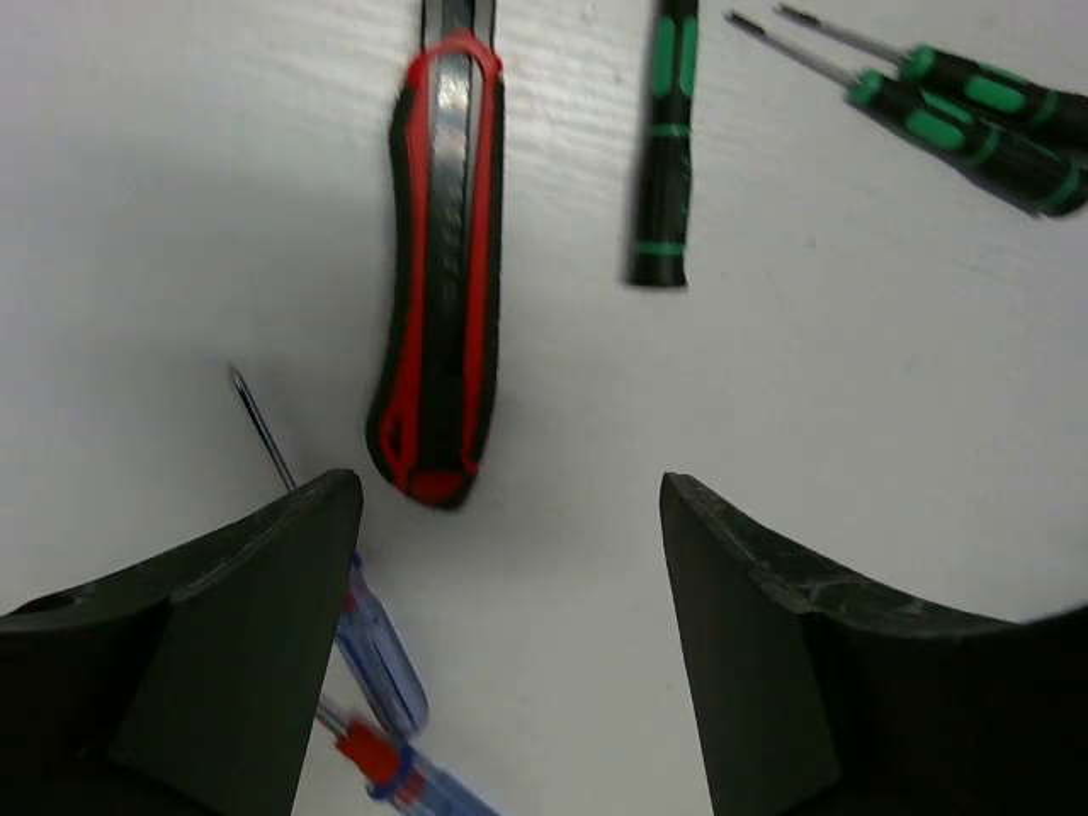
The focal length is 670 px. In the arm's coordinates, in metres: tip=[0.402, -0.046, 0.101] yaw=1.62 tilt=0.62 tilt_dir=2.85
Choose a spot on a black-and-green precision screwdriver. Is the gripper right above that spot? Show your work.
Black-and-green precision screwdriver: pixel (1041, 179)
Where the gripper would land: (467, 404)
Error right in the picture ≈ 0.200 m
Error up in the picture ≈ 0.069 m
Picture right, in the arm's axes = (cos(yaw), sin(yaw)) = (cos(1.62), sin(1.62)) = (-0.049, 0.999)
Picture up, in the arm's axes = (-sin(yaw), cos(yaw)) = (-0.999, -0.049)
Move = error right × picture right + error up × picture up = 0.200 × (-0.049, 0.999) + 0.069 × (-0.999, -0.049) = (-0.079, 0.196) m
Goal = tip + move = (0.402, -0.046) + (-0.079, 0.196) = (0.323, 0.150) m
Distance to move = √((-0.079)² + 0.196²) = 0.211 m
Lined up (within 0.02 m)? 0.211 ≥ 0.02, so no
